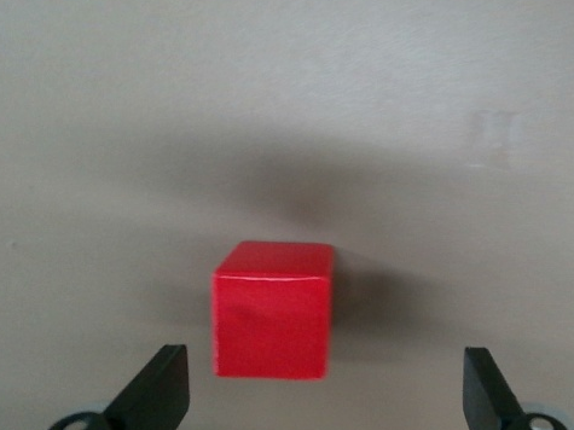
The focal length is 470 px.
Prompt: up or down in the picture so the gripper points at the red cube
Use a full sentence.
Response: To aim directly at the red cube, the end effector must shift, in its own camera frame, up.

Prompt: For the next grasp on the red cube, shift left or shift right? Use a full sentence.
Response: To line up with the red cube, the gripper must shift left.

Prompt: What's the camera depth reading for the red cube, in centimeters? Use a full sentence.
Response: The camera sees the red cube at a depth of 18.1 cm.

